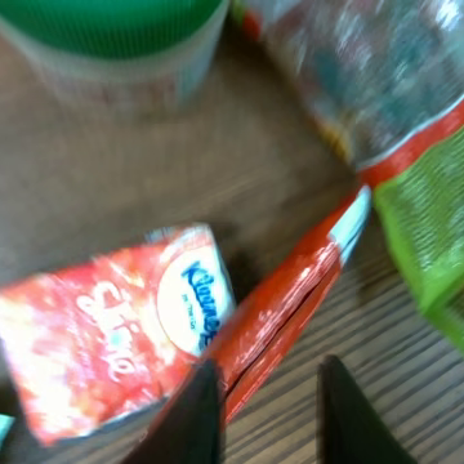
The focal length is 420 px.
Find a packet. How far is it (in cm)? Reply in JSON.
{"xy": [106, 324], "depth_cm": 13.4}
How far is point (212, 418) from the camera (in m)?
0.069
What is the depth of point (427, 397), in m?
0.196
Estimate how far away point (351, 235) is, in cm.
15.3
